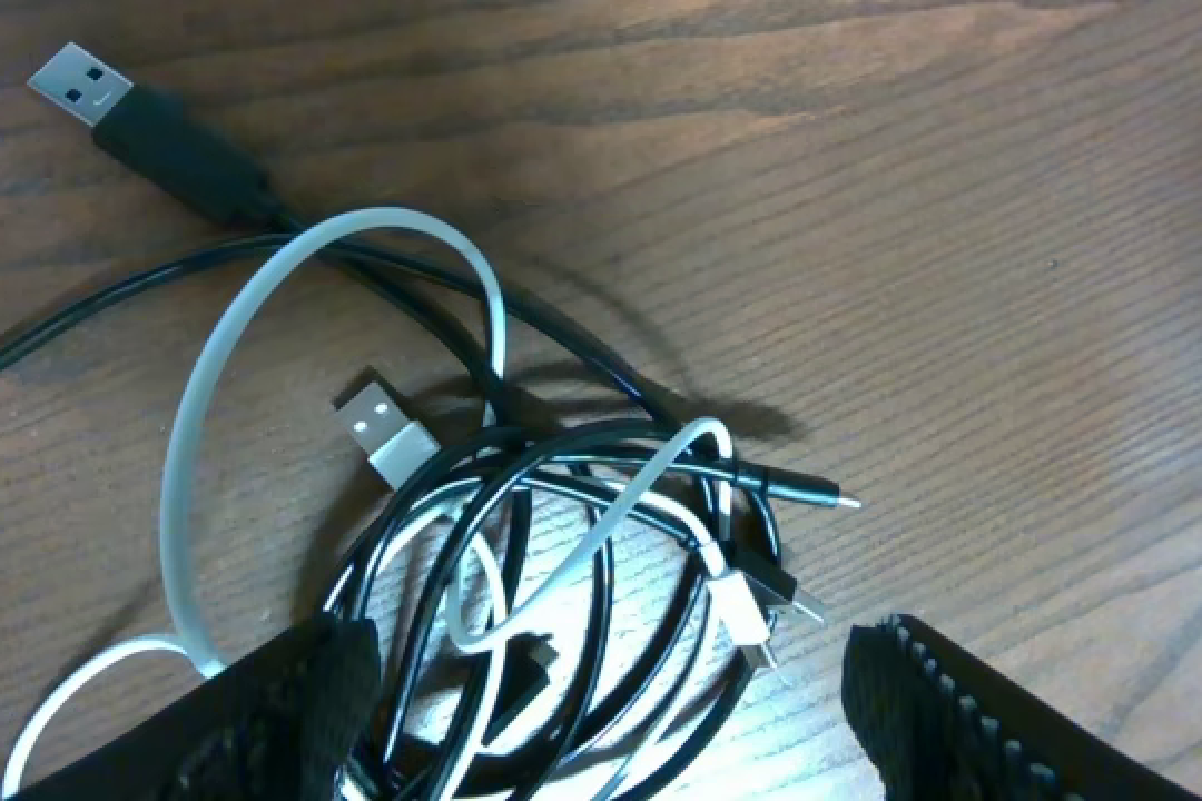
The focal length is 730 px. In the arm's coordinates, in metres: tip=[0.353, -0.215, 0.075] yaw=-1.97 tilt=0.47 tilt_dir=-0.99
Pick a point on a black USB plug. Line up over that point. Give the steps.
Black USB plug: at (85, 90)
Where the gripper would land: (522, 524)
Gap right in the picture ≈ -0.084 m
Gap up in the picture ≈ 0.088 m
Picture right, in the arm's axes = (cos(yaw), sin(yaw)) = (cos(-1.97), sin(-1.97)) = (-0.389, -0.921)
Picture up, in the arm's axes = (-sin(yaw), cos(yaw)) = (0.921, -0.389)
Move = gap right * picture right + gap up * picture up = -0.084 * (-0.389, -0.921) + 0.088 * (0.921, -0.389) = (0.114, 0.043) m
New position = tip + move = (0.353, -0.215) + (0.114, 0.043) = (0.467, -0.172) m
Length of the move = sqrt(0.114^2 + 0.043^2) = 0.122 m
Lined up before the move (within 0.02 m)? 0.122 >= 0.02, so no
